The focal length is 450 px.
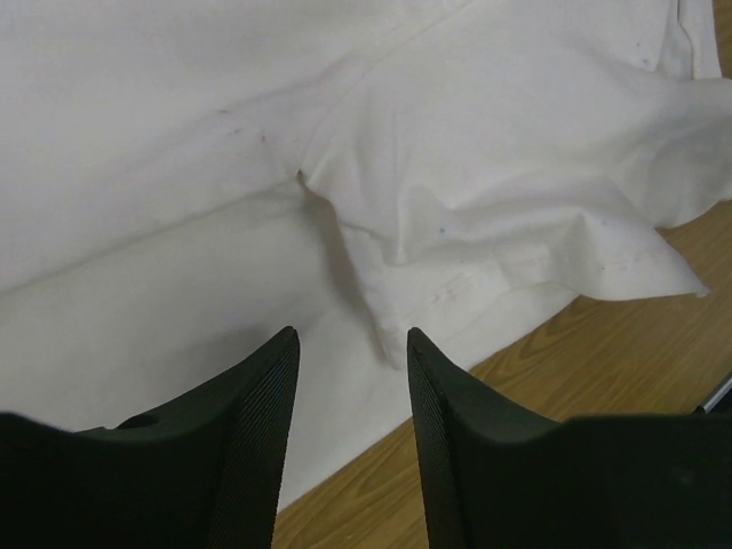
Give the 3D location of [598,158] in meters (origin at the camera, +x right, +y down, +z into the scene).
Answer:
(0.108, -0.057, 0.210)

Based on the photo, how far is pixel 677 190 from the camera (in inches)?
9.89

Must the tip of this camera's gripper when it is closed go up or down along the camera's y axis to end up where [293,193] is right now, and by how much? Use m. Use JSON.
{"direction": "up", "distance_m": 0.048}

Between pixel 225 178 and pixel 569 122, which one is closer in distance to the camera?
pixel 225 178

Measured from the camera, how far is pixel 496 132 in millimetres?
177

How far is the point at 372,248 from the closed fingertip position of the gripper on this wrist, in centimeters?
3.2

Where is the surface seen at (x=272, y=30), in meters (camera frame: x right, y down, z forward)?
(-0.028, -0.073, 0.130)

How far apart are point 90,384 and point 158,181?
0.226ft

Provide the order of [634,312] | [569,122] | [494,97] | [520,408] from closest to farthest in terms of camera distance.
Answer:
[520,408] → [494,97] → [569,122] → [634,312]

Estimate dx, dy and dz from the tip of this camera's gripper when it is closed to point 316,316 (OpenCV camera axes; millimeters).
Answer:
(-14, -5, 25)

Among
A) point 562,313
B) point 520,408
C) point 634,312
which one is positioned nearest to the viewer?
point 520,408

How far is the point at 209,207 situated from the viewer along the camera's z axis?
0.440 feet

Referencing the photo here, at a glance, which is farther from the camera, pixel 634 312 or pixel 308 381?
pixel 634 312

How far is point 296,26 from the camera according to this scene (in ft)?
0.433

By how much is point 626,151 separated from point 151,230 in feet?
0.703

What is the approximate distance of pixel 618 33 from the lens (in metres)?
0.201

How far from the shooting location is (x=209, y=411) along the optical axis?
0.079 metres

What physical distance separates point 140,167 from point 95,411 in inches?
3.15

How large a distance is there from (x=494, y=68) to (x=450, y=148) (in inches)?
1.35

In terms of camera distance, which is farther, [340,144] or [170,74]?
[340,144]

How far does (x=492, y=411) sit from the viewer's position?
7.9cm

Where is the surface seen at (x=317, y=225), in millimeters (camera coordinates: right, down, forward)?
(-19, -20, 164)

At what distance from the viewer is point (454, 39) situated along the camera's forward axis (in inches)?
6.12

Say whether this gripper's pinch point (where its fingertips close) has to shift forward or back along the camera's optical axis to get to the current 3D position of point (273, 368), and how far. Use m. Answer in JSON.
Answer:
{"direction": "back", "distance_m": 0.044}

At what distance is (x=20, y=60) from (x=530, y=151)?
0.173m

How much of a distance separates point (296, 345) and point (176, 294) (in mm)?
46

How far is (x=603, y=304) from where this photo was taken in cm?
26.8
